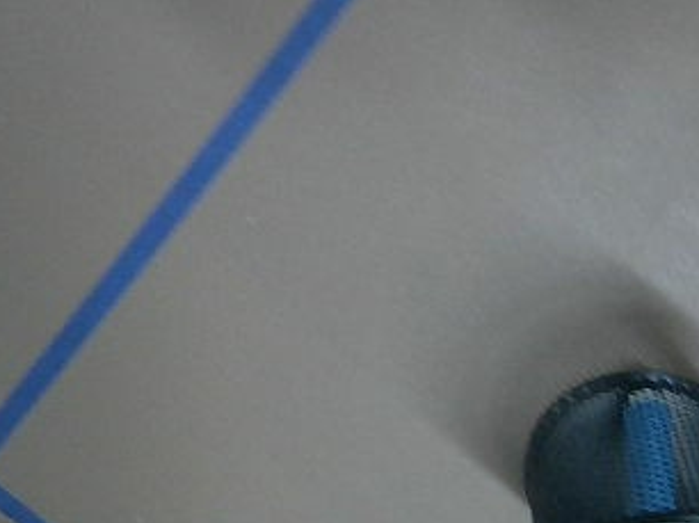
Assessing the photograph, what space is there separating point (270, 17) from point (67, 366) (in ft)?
0.53

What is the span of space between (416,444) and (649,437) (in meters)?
0.09

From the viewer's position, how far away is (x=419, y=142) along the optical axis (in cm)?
36.9

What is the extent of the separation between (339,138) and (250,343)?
89 mm

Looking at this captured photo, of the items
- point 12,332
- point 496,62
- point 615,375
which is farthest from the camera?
point 12,332

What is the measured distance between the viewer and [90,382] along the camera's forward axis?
419 mm

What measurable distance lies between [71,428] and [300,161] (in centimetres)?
14.9

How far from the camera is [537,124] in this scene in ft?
1.19

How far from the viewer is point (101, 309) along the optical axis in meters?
0.41

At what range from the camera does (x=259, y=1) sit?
1.178 feet

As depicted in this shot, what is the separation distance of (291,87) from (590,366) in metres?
0.15

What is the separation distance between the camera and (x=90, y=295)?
406 mm

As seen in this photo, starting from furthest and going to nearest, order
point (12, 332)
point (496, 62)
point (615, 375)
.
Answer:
point (12, 332), point (615, 375), point (496, 62)

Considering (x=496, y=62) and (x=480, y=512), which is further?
(x=480, y=512)

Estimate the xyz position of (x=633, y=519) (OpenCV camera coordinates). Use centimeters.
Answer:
(8.4, 7.6, 31.3)

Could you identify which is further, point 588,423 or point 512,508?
point 512,508

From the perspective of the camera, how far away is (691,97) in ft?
1.15

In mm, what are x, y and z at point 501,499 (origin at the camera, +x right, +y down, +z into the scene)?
(59, 93, 413)

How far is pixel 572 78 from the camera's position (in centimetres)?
35.5

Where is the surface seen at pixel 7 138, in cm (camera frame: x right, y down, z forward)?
(-12.6, -4.6, 38.7)

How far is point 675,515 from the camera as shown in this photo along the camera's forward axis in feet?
1.01

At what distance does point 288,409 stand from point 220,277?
0.06 metres
